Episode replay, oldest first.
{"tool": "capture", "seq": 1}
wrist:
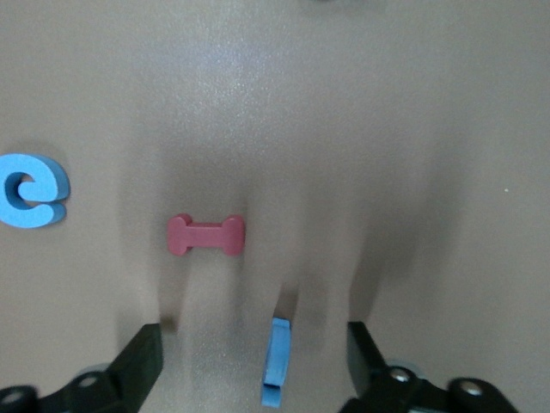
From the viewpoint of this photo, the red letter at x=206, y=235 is 14.3 centimeters away.
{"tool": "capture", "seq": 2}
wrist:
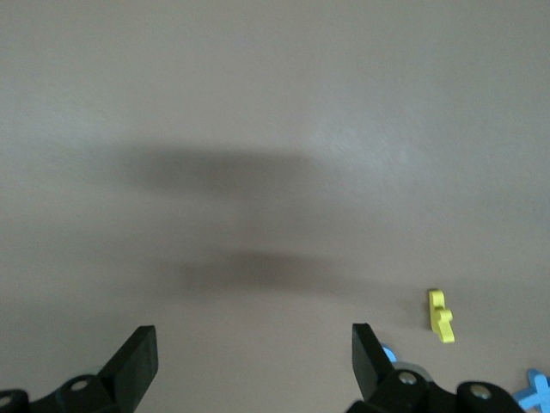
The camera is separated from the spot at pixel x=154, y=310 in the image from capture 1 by 15.4 centimeters.
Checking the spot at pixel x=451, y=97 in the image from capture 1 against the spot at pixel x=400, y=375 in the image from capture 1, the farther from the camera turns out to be the spot at pixel x=451, y=97 in the image from capture 1.
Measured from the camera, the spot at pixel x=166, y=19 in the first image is 13.5 centimeters away.
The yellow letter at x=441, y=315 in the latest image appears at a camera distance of 24.6 centimeters.
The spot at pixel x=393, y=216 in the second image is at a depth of 25.4 centimeters.
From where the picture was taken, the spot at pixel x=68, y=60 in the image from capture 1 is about 13.8 centimeters away.
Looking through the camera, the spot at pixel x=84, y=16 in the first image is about 13.5 centimeters away.
